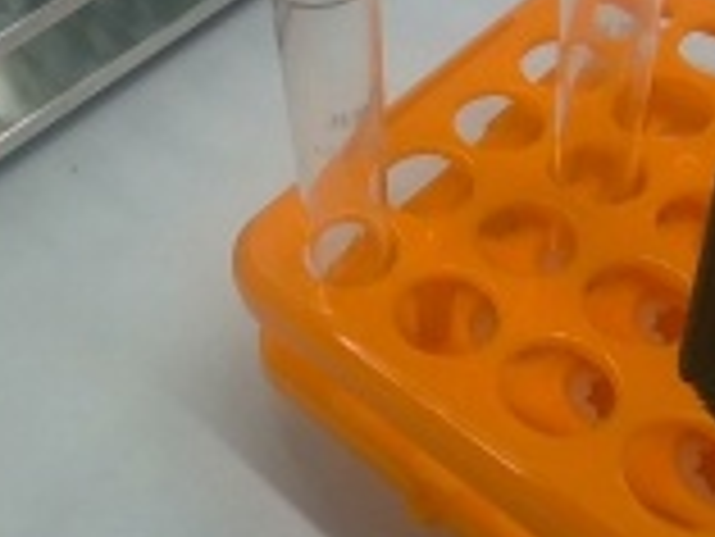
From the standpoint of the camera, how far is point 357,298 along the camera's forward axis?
182 mm

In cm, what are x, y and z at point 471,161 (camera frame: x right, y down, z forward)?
(2.1, -2.1, 20.1)

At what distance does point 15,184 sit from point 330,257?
0.129 meters

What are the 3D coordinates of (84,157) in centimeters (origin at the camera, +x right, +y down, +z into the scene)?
(-7.8, -3.2, 27.6)

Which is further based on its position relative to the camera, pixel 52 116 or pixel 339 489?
pixel 52 116

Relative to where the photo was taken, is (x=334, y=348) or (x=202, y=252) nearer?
(x=334, y=348)

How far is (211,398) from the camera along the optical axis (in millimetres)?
225

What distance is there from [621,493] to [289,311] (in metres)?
0.062

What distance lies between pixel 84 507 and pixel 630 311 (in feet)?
0.381

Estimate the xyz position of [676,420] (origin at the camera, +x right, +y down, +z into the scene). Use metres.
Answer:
(0.047, 0.023, 0.165)

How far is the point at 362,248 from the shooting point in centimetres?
18.1

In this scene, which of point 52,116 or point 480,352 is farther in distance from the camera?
point 52,116

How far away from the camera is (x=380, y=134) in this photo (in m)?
0.161

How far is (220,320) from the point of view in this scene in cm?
23.8

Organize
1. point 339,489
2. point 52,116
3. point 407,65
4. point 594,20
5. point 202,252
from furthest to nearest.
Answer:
point 407,65 → point 52,116 → point 202,252 → point 339,489 → point 594,20

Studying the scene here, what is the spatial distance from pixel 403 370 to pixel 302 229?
3.7cm

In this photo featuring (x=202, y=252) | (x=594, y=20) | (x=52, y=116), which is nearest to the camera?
(x=594, y=20)

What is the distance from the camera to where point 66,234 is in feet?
0.843

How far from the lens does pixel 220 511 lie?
20.8 centimetres

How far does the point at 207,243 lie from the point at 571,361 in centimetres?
11.1

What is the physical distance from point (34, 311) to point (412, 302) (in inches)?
4.25

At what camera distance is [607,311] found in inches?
7.09

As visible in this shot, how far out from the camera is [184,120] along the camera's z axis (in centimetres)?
28.3
